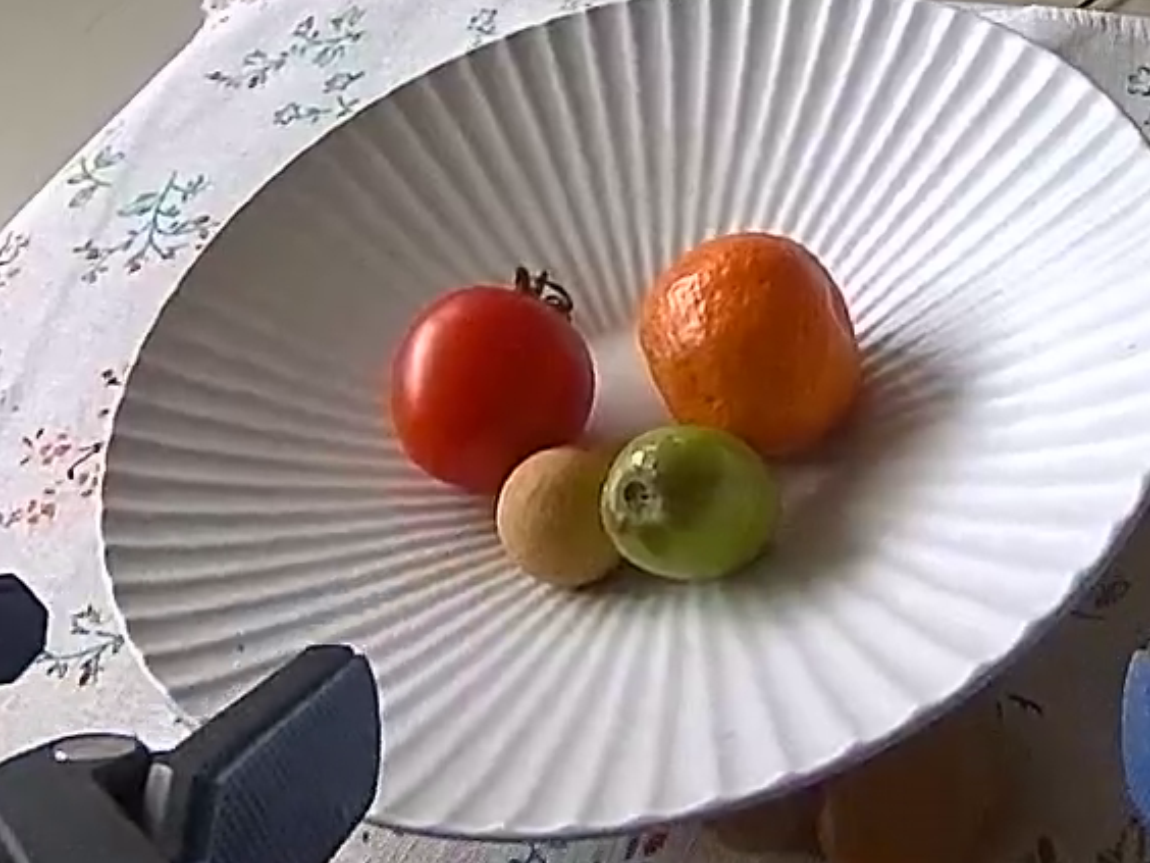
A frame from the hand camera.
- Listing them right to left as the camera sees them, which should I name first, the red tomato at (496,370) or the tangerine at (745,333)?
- The tangerine
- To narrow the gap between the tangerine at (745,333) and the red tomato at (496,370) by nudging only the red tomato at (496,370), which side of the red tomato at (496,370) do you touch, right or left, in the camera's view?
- Left
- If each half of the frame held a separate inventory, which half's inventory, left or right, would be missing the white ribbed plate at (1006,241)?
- Left
